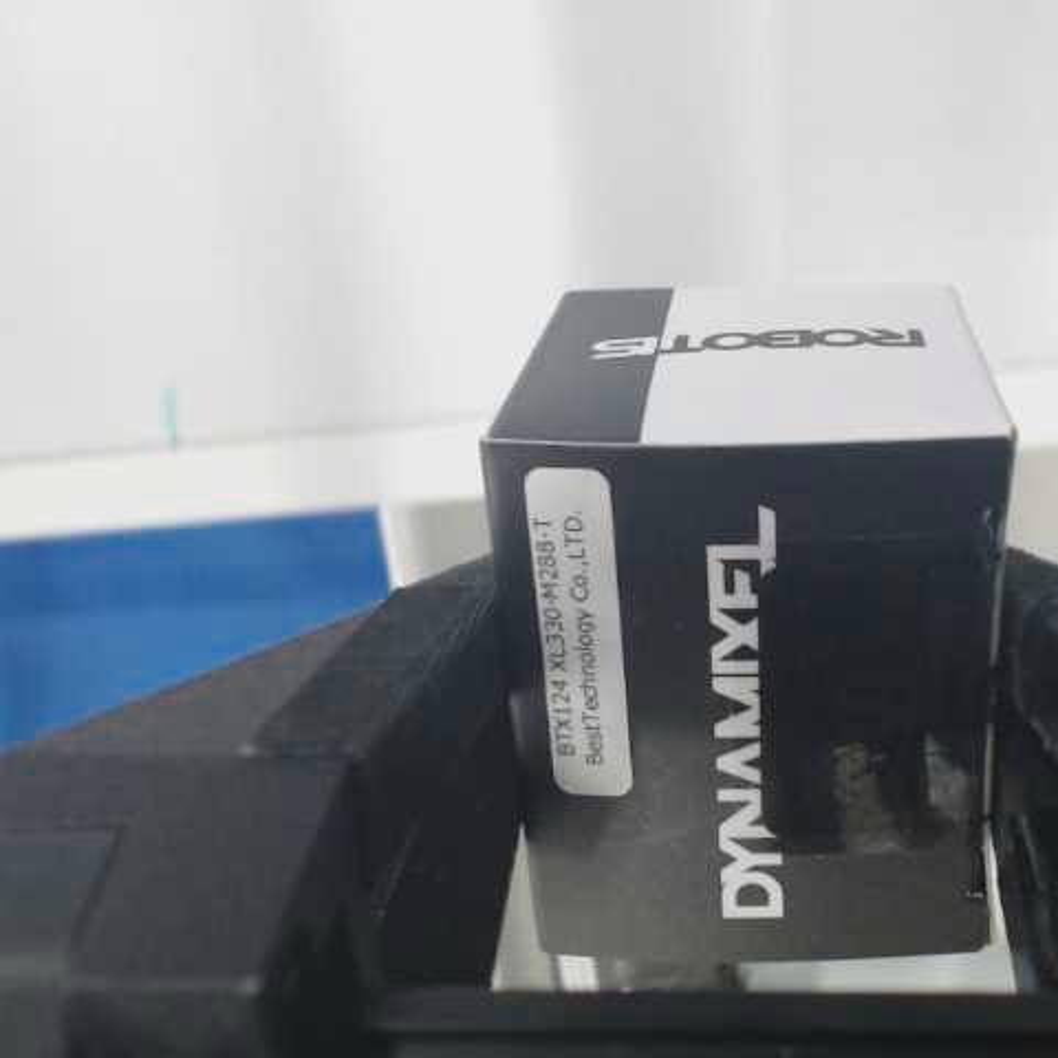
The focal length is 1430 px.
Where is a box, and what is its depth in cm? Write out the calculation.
Position in the image: (746, 486)
Edges: (505, 627), (994, 621)
Span in pixels = √((994 − 505)² + (627 − 621)²) = 489 px
Physical span ≈ 4.2 cm
Distance from the camera = focal length × physical span ÷ span in pixels = 1430 × 4.2 ÷ 489 = 12.3 cm
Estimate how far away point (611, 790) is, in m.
0.132
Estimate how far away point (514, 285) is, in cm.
26.9
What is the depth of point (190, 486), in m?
0.285
